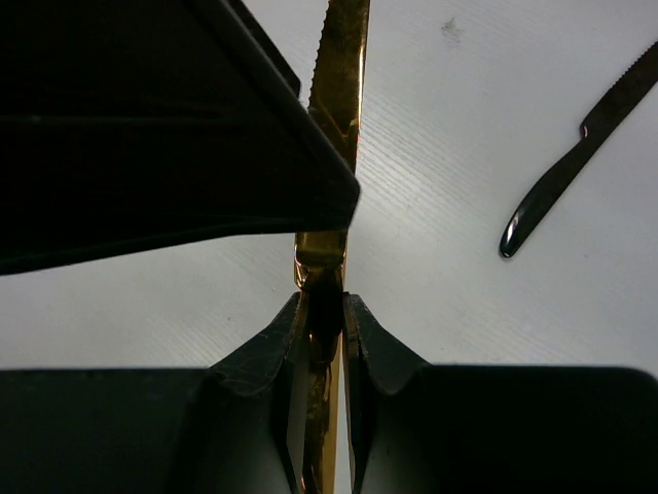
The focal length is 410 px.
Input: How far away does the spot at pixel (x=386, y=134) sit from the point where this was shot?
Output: 289 millimeters
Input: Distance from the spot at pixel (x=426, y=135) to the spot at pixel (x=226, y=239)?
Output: 162 millimeters
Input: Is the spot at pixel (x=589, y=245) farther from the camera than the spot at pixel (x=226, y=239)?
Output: Nope
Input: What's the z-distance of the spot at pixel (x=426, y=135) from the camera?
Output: 284 millimeters
